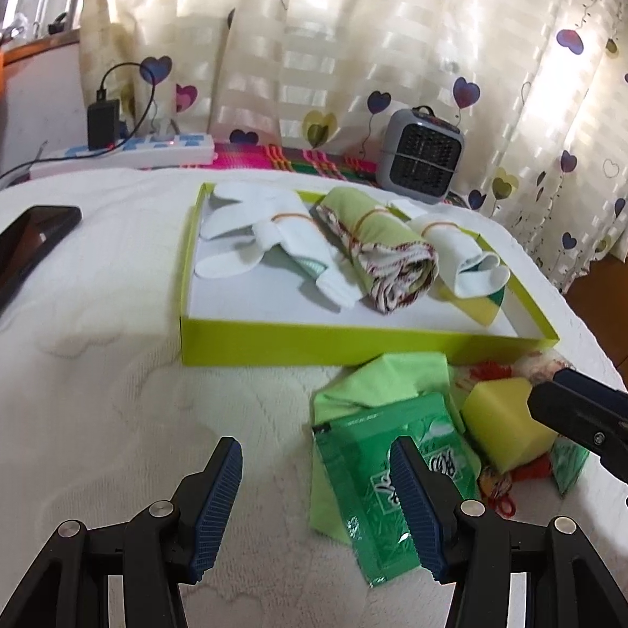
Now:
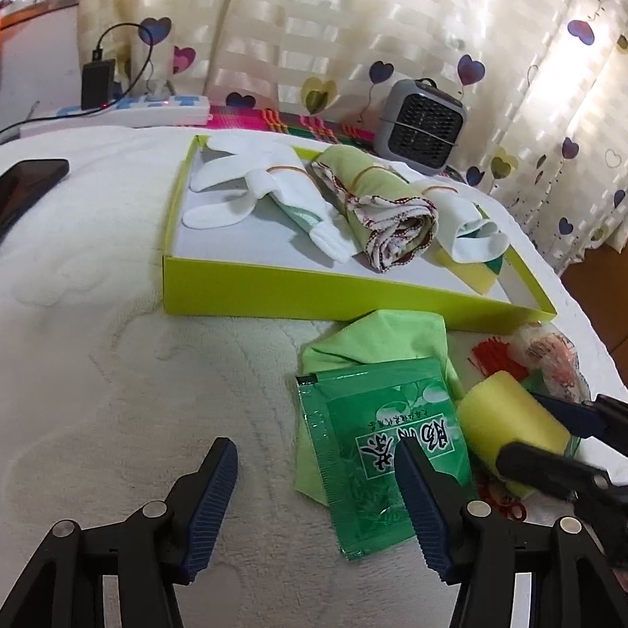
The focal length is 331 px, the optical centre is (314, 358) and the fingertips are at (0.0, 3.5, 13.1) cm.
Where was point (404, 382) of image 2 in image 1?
[412, 420]
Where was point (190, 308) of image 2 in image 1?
[207, 359]
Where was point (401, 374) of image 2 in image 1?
[408, 413]
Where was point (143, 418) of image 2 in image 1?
[166, 465]
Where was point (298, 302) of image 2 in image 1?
[307, 352]
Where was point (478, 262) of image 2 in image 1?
[480, 296]
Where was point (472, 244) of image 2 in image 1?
[474, 278]
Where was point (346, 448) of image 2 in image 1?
[362, 488]
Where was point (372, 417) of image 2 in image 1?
[384, 456]
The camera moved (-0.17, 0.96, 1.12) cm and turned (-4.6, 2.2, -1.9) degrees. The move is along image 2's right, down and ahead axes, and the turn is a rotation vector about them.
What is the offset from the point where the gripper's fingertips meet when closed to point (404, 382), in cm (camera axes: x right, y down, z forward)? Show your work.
Match in image 1: (412, 420)
Lens distortion: too large to triangulate
Depth ≈ 14.6 cm
Right of the camera = (x - centre x) × depth / focal length = (404 - 314) × 14.6 / 331 = 4.0 cm
Down from the camera = (y - centre y) × depth / focal length = (382 - 358) × 14.6 / 331 = 1.1 cm
From the fingertips = (right, down, depth) - fingertips = (4.0, 1.1, 14.6) - (0.0, 3.5, 13.1) = (4.0, -2.4, 1.5) cm
Is that point where the fingertips would close? no
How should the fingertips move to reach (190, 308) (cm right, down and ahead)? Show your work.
Match in image 1: (207, 359)
Lens distortion: too large to triangulate
Depth ≈ 14.3 cm
Right of the camera ≈ -5.7 cm
Down from the camera ≈ -2.3 cm
From the fingertips = (right, down, depth) - fingertips = (-5.7, -2.3, 14.3) - (0.0, 3.5, 13.1) = (-5.7, -5.8, 1.2) cm
Is that point where the fingertips would close? no
